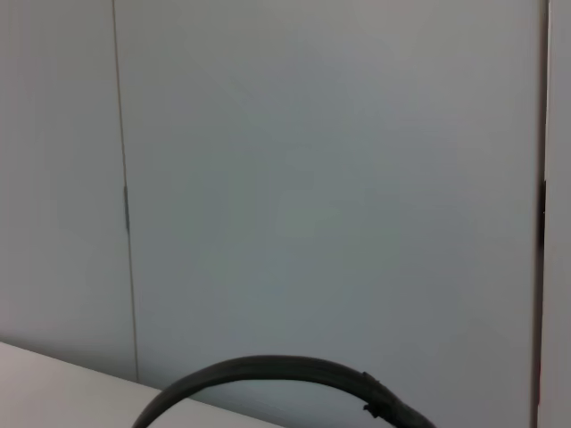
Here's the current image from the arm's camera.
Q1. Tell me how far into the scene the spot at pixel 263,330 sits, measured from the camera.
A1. around 0.485 metres

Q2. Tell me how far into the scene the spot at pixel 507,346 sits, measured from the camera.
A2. around 0.380 metres

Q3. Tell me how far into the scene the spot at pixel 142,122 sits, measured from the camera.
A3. around 0.522 metres

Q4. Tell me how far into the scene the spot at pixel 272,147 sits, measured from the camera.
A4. around 0.450 metres

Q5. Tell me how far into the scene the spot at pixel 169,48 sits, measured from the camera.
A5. around 0.490 metres

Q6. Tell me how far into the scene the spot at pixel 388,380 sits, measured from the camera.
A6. around 0.432 metres

